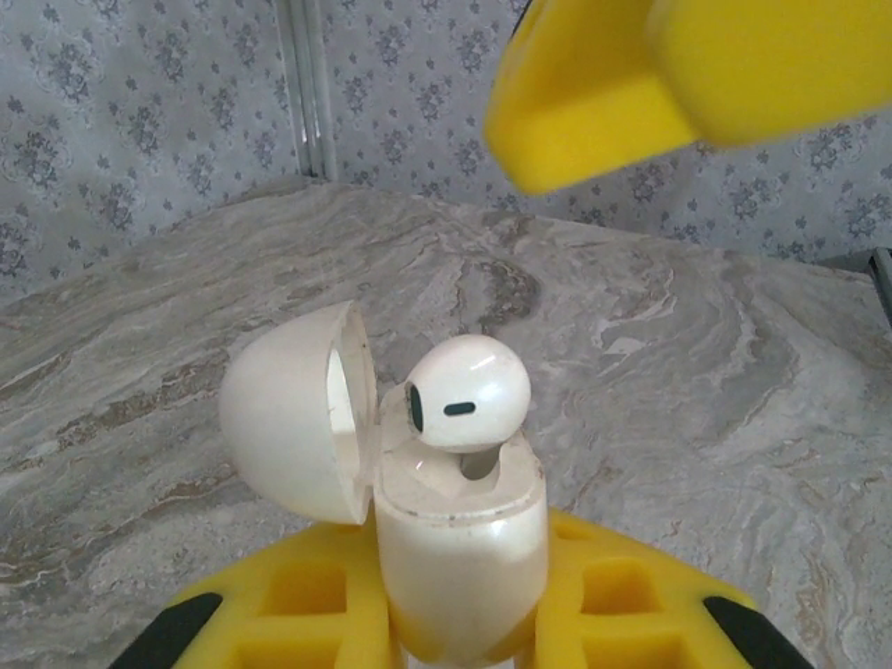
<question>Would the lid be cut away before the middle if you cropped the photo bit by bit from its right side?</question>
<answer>no</answer>
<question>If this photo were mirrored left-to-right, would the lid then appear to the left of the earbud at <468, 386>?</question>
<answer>no</answer>
